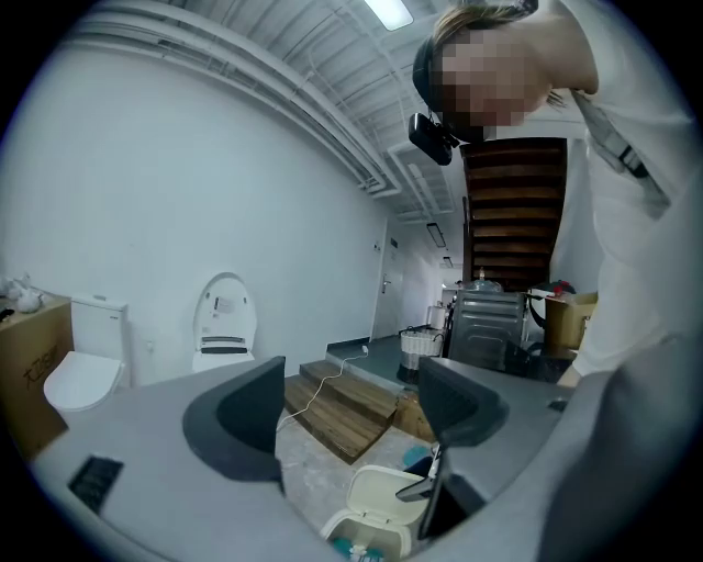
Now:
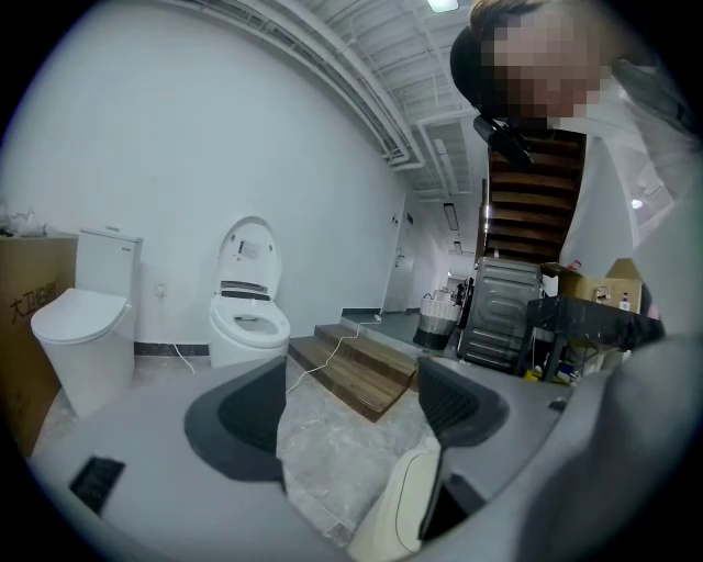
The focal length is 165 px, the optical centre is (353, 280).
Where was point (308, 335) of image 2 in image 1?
[292, 374]
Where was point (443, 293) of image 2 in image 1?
[437, 309]
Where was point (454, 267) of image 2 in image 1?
[447, 279]
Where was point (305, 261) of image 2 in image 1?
[283, 306]
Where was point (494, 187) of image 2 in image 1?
[474, 205]
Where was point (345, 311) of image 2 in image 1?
[330, 346]
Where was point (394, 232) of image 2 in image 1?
[378, 259]
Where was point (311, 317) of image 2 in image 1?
[295, 357]
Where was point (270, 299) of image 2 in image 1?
[248, 350]
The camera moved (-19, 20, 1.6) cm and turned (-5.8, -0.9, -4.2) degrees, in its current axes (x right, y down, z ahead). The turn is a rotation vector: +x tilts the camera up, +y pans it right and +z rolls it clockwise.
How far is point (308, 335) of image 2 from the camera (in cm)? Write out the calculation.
Same point in image 1: (292, 374)
Lens distortion: too large to triangulate
Estimated depth ≈ 152.6 cm
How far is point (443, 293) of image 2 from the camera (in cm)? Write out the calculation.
Same point in image 1: (437, 309)
Lens distortion: small
With the camera's turn undone = (437, 309) rotated by (5.8, 0.9, 4.2) degrees = (437, 298)
Disparity in x = 437 − 443 = -6 px, too small to triangulate
Estimated depth ≈ 468.7 cm
